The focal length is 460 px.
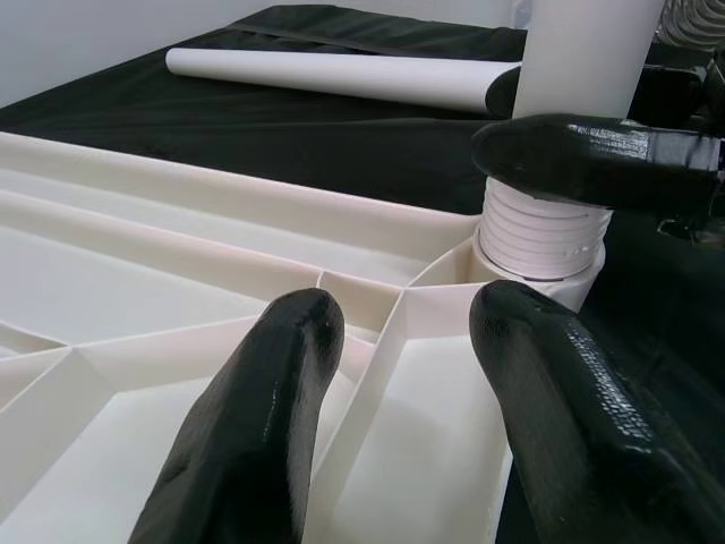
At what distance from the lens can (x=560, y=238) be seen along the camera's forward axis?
166 millimetres

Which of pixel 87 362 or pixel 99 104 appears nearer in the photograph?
pixel 87 362

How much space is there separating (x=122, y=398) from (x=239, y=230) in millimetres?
113

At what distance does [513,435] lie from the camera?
7.9 cm

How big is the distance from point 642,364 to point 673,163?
10.4 centimetres

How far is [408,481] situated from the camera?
0.465 ft

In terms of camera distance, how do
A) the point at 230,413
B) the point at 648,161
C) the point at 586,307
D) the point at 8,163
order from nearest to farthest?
1. the point at 230,413
2. the point at 648,161
3. the point at 586,307
4. the point at 8,163

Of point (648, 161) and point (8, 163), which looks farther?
point (8, 163)

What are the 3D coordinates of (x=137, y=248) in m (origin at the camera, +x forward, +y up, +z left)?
(0.244, 0.011, 0.122)

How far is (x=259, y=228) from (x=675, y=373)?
0.214 m

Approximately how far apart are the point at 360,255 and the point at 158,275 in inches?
4.15

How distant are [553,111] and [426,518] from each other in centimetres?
13.1

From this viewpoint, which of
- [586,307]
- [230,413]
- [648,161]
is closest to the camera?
[230,413]

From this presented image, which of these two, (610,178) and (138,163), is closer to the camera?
(610,178)

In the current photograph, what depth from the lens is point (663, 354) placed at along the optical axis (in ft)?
0.646

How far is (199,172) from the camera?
0.270 metres

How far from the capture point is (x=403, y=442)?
0.498ft

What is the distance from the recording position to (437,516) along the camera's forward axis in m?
0.131

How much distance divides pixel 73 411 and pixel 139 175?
17.4 cm

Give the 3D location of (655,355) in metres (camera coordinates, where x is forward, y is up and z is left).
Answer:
(0.197, -0.038, -0.128)

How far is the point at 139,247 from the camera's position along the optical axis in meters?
0.243

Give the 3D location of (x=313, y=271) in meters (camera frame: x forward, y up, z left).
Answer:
(0.202, -0.001, 0.023)

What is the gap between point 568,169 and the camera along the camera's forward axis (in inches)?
5.56
